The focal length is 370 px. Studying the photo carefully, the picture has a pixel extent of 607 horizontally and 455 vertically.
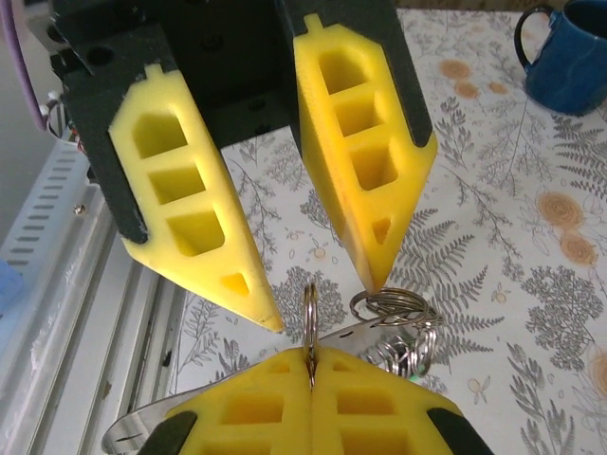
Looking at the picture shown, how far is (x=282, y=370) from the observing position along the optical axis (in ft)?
0.262

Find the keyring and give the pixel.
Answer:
(310, 307)

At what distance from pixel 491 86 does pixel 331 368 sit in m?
0.454

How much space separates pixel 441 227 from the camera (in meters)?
0.319

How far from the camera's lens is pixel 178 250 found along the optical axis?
0.270 feet

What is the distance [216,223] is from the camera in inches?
3.48

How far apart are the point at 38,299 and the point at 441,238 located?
0.319 meters

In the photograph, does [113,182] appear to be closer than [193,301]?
Yes

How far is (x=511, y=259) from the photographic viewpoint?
11.90 inches

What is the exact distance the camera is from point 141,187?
0.082 m

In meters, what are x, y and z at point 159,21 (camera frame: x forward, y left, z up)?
(0.091, 0.036, 0.051)

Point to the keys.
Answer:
(394, 352)

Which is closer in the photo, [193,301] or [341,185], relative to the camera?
[341,185]

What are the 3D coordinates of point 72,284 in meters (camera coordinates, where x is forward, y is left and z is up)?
(0.280, 0.178, -0.044)

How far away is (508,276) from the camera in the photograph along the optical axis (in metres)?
0.294

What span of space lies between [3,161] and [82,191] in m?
0.094

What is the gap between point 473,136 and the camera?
0.382 m

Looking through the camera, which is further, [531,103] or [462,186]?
[531,103]

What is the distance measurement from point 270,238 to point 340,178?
8.82 inches
